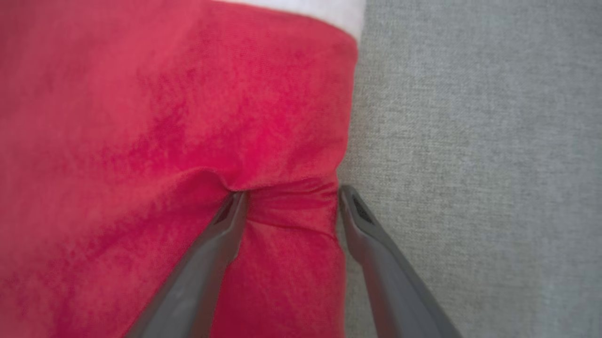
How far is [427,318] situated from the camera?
0.06 meters

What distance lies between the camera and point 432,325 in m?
0.06
